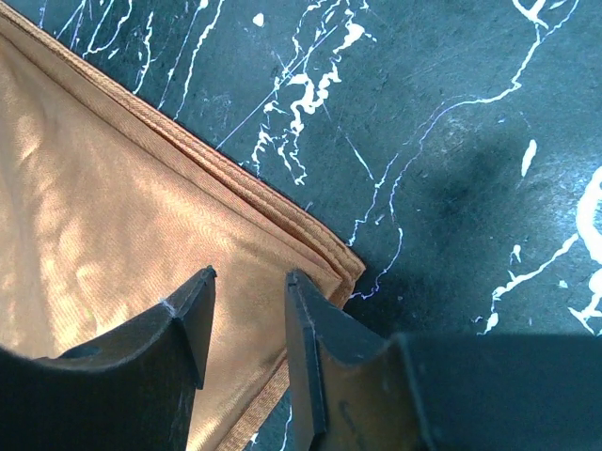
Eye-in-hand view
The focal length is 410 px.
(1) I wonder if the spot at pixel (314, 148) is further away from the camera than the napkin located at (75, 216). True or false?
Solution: False.
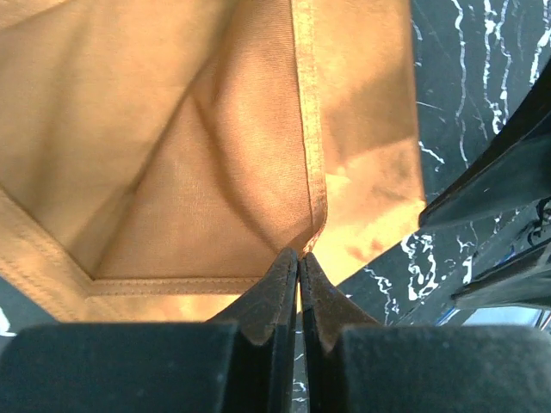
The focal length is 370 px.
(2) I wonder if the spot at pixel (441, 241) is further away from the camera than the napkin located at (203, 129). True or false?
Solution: True.
